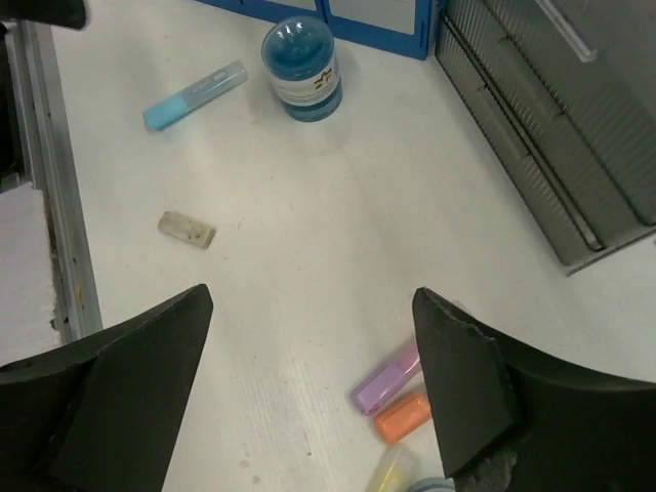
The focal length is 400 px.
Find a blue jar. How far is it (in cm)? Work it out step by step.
Pixel: (299, 60)
Edge pixels: (270, 74), (336, 63)
Span in the image = sqrt((336 - 270)^2 + (74 - 63)^2) = 67 px
Actual span ≈ 5.8 cm
Distance = focal length * actual span / span in the image = 400 * 5.8 / 67 = 34.6 cm
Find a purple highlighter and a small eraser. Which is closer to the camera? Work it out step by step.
Purple highlighter: at (391, 376), depth ≈ 31.4 cm
Small eraser: at (174, 224), depth ≈ 38.5 cm
Depths: 31.4 < 38.5
Closer to the camera: purple highlighter
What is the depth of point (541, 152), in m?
0.291
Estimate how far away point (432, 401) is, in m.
0.123
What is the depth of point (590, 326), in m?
0.314
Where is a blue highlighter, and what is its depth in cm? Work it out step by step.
Pixel: (176, 107)
Edge pixels: (147, 123), (245, 68)
Span in the image = sqrt((245 - 147)^2 + (123 - 68)^2) = 112 px
Actual span ≈ 11.8 cm
Distance = focal length * actual span / span in the image = 400 * 11.8 / 112 = 42.1 cm
